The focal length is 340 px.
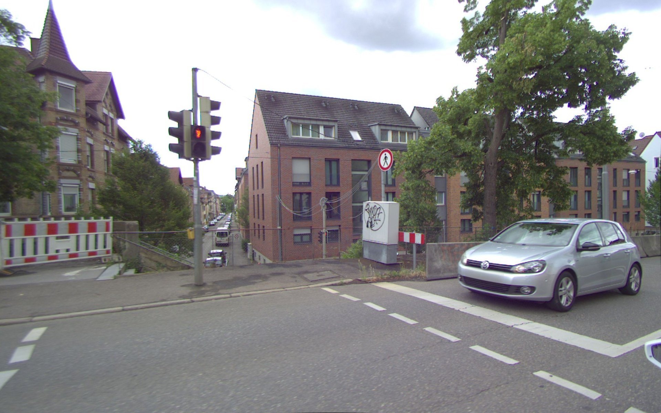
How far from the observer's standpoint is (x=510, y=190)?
16227 millimetres

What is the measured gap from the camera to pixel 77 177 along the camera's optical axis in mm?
22182

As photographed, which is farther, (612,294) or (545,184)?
(545,184)

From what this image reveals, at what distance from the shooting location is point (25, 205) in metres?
20.8

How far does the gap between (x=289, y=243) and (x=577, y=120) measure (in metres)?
20.2

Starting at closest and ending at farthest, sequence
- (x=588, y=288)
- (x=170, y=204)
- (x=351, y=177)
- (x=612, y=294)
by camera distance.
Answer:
(x=588, y=288), (x=612, y=294), (x=170, y=204), (x=351, y=177)

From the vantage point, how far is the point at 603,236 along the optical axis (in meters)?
6.22

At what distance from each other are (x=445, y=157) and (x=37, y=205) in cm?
2416

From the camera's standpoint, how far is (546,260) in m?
5.66

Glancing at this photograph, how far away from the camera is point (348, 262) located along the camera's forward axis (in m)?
8.61

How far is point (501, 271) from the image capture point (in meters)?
6.13

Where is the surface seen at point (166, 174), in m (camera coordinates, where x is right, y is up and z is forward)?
(-6.61, 1.33, 13.50)

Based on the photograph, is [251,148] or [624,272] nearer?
[624,272]

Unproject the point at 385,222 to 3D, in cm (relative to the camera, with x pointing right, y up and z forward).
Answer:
(140, -35, 901)

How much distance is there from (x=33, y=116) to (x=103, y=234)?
13.3 ft

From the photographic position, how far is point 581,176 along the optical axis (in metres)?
42.8

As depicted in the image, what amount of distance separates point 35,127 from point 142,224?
14.0ft

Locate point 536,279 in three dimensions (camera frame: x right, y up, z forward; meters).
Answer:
(3.38, -1.12, 5.63)

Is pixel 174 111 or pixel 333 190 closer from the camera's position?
pixel 174 111

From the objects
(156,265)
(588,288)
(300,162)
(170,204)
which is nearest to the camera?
(588,288)

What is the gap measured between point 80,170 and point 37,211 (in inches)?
133

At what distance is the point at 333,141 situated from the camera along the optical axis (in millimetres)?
29337

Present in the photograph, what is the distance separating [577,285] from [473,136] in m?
11.3
